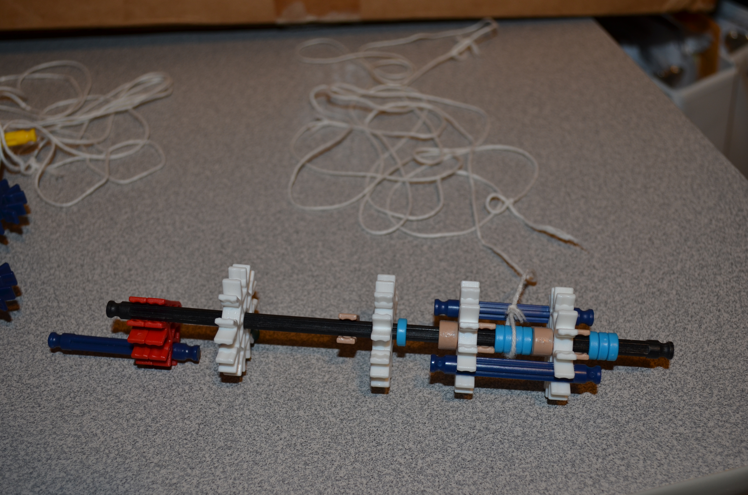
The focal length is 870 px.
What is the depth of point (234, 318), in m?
0.293
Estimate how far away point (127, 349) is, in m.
0.309
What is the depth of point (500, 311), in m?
0.297
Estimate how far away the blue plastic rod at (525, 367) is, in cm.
27.9
